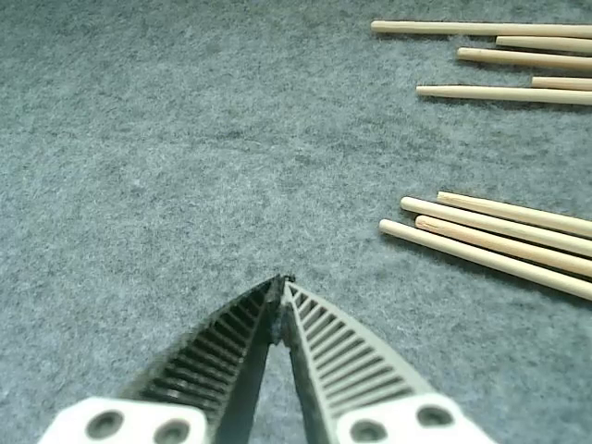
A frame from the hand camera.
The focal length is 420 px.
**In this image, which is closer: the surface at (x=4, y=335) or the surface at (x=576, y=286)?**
It looks like the surface at (x=576, y=286) is nearer.

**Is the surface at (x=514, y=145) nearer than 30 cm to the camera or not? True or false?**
true

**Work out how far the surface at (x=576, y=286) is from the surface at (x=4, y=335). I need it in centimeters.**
Around 25 cm, point to point.

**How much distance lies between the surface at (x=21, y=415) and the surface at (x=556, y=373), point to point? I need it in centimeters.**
21 cm or so.

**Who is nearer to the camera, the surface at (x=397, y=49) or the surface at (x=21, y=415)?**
The surface at (x=21, y=415) is the nearer one.

